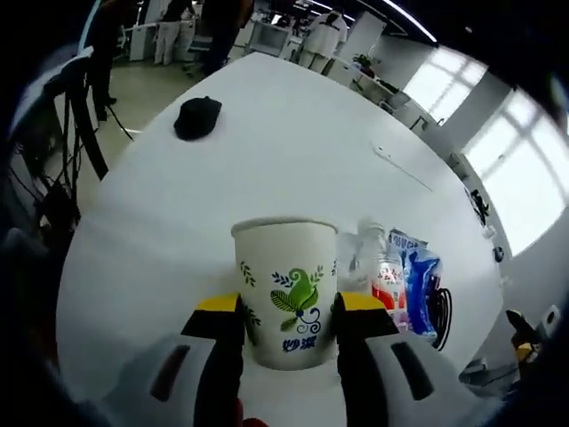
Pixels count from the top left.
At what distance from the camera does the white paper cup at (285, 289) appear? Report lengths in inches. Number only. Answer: 3.2
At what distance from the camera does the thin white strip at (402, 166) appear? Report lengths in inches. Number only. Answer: 17.7
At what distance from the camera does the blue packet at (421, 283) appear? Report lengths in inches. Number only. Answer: 7.9
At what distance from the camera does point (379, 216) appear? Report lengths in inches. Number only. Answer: 11.0
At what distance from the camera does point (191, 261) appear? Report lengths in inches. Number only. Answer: 5.8
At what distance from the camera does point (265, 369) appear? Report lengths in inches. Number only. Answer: 4.7
